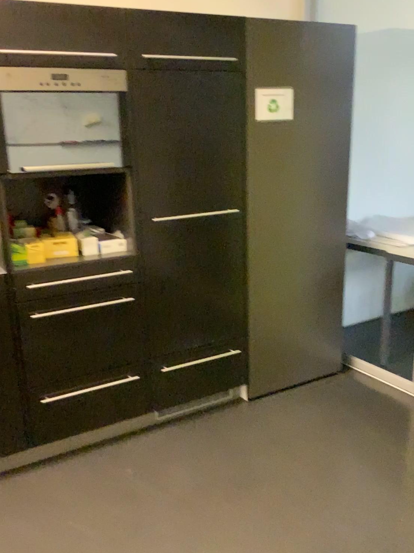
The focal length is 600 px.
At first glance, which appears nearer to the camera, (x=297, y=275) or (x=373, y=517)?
(x=373, y=517)

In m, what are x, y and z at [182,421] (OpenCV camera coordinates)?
(-0.12, 0.73, 2.98)

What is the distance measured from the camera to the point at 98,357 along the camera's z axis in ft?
8.79

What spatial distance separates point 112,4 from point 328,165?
133 cm

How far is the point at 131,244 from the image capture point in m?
2.66

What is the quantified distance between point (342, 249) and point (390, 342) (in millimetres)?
1155

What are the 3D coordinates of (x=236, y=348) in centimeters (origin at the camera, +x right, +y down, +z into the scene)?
(15, 37, 308)

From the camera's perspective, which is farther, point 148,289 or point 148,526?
point 148,289

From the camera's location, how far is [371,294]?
14.5 feet

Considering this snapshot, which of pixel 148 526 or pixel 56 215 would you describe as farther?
pixel 56 215

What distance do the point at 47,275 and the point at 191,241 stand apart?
27.0 inches

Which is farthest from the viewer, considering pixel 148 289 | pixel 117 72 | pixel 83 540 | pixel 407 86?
pixel 407 86

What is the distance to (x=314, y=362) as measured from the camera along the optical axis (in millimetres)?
3407

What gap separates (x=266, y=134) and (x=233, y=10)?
35.6 inches

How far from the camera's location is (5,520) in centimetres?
226

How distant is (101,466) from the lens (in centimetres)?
262

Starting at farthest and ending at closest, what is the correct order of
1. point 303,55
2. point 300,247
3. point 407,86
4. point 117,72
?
1. point 407,86
2. point 300,247
3. point 303,55
4. point 117,72

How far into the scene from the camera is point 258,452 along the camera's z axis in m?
2.69

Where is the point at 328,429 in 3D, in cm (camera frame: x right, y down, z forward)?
(60, 75, 289)

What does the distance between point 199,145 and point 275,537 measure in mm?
1669

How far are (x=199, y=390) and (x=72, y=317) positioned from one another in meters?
0.81

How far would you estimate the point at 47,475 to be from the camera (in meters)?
2.57

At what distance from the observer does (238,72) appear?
2.74 metres
